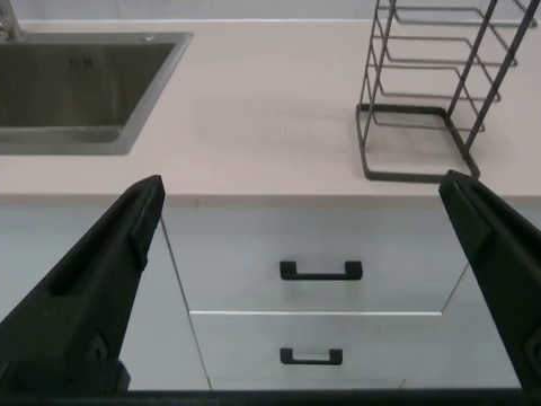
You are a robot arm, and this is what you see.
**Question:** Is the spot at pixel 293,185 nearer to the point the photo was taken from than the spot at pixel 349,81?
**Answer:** Yes.

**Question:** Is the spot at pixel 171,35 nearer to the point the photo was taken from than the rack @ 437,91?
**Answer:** No.

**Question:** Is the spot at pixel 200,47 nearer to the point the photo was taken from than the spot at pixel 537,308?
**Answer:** No.

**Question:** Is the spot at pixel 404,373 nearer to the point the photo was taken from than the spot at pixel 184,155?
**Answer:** No.

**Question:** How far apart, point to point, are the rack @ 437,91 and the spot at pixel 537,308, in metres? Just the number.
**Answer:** 0.53

